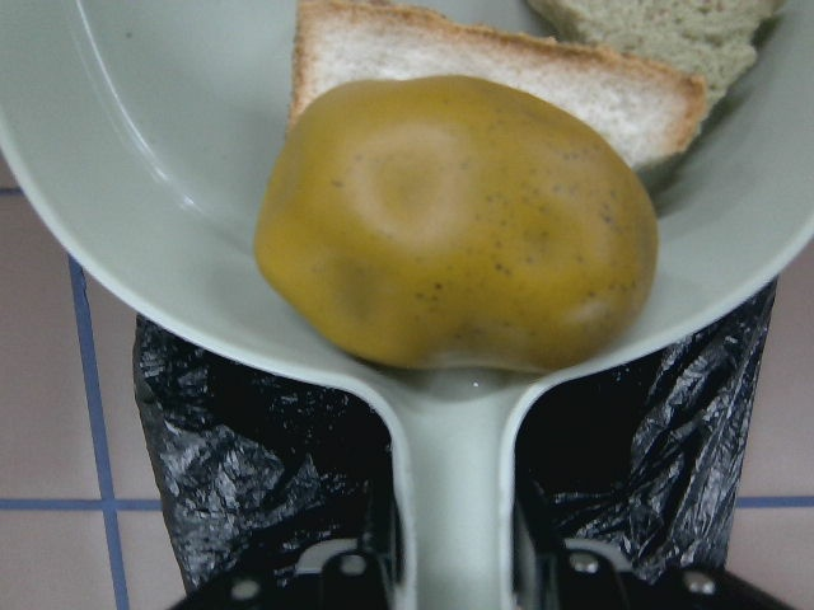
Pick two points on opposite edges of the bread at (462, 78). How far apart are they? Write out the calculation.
Actual size ≈ 10.5 cm
Opposite edges: (294, 56), (705, 111)
Size in pixels = √((705 − 294)² + (111 − 56)²) = 415 px
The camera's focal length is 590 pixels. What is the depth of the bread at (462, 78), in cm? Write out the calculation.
Depth = focal length × actual size ÷ size in pixels = 590 × 10.5 ÷ 415 = 14.9 cm
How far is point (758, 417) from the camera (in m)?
0.441
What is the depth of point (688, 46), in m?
0.163
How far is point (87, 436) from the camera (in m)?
0.433
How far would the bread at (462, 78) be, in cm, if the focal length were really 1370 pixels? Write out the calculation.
Depth = focal length × actual size ÷ size in pixels = 1370 × 10.5 ÷ 415 = 34.7 cm
